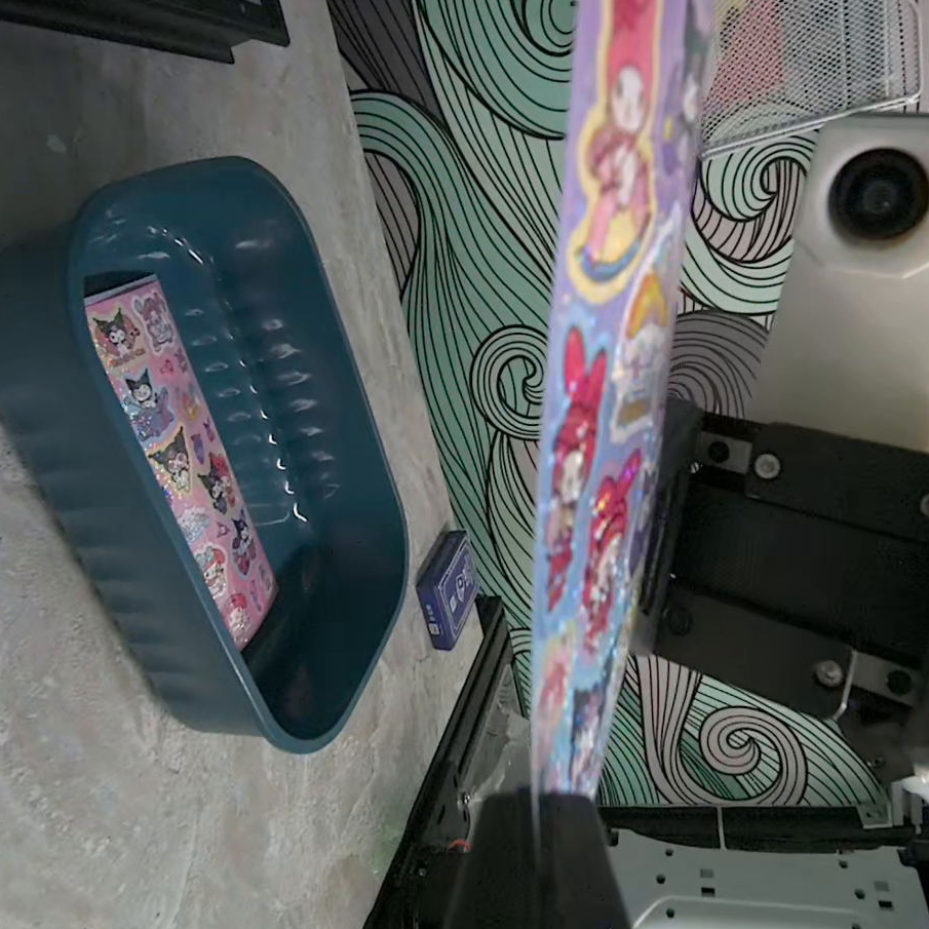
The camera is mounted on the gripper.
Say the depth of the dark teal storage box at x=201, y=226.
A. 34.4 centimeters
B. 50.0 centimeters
A. 34.4 centimeters
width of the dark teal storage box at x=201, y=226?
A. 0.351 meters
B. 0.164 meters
B. 0.164 meters
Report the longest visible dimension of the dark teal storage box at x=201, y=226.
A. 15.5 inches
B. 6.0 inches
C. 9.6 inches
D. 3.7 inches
C. 9.6 inches
